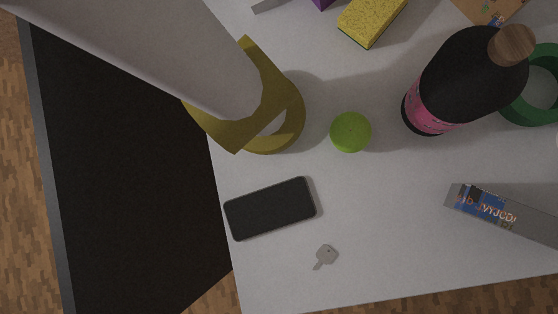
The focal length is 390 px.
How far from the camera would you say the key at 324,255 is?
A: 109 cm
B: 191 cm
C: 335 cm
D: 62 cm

D: 62 cm

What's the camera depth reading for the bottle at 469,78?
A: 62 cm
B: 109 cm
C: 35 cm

C: 35 cm

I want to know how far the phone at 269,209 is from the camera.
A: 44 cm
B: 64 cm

B: 64 cm

